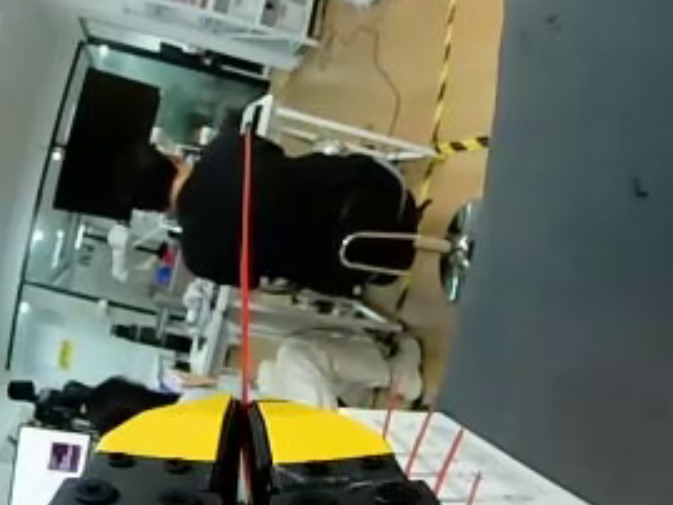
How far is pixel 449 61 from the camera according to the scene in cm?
216.9

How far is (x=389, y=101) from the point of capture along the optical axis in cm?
272.7

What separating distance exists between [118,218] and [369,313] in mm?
1172

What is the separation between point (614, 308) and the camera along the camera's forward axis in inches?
13.19

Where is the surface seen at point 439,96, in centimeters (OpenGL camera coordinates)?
(46.5, 66.8, -222.0)

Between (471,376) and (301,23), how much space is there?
4.51m

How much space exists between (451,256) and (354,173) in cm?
57.6

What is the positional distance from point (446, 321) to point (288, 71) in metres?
3.80

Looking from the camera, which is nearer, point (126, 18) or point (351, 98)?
point (351, 98)

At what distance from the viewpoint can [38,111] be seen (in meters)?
4.79

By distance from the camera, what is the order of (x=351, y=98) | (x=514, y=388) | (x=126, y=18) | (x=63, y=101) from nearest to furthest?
(x=514, y=388) < (x=351, y=98) < (x=126, y=18) < (x=63, y=101)

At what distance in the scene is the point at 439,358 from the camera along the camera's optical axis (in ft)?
6.18

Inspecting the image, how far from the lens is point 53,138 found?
4.97 m

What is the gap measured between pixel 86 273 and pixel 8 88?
7.902 ft

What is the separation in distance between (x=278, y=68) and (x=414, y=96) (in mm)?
3148

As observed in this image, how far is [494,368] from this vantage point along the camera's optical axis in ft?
1.46

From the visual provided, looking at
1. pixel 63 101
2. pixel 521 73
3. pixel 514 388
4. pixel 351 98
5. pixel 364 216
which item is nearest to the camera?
pixel 514 388

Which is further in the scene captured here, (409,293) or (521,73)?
(409,293)

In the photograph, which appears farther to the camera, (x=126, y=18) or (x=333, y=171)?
(x=126, y=18)

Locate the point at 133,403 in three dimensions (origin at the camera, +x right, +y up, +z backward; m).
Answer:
(-0.571, -0.460, -1.424)

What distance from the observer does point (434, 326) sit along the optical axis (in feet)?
6.43

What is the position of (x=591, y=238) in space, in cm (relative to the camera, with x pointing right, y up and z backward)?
(19.4, 0.4, -36.7)

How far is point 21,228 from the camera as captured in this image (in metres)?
5.08
